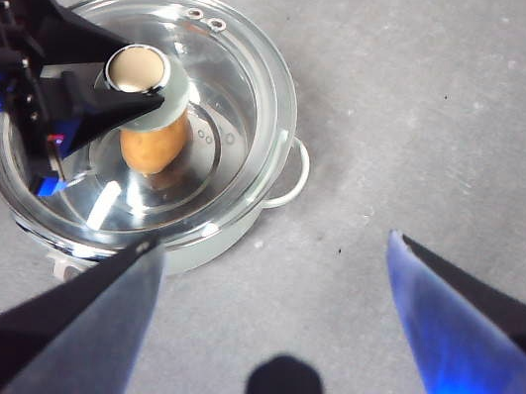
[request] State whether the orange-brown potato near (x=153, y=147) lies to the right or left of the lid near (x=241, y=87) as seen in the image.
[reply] left
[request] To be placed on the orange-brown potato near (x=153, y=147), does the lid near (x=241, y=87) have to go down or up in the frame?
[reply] down
